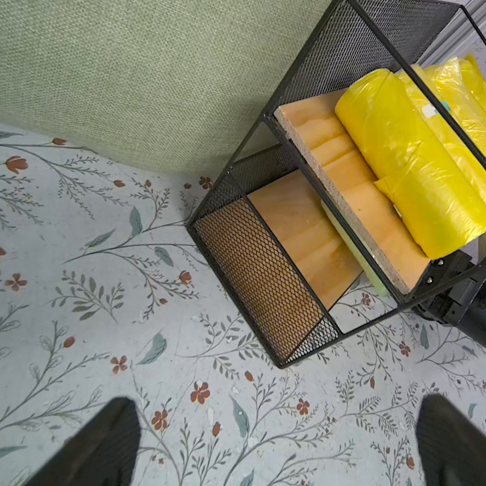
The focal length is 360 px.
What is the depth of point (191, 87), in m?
0.27
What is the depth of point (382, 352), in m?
0.43
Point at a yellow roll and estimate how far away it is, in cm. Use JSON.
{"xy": [440, 206], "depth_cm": 24.5}
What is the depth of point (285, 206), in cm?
42.5
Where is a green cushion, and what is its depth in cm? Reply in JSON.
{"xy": [105, 17], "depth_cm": 21.6}
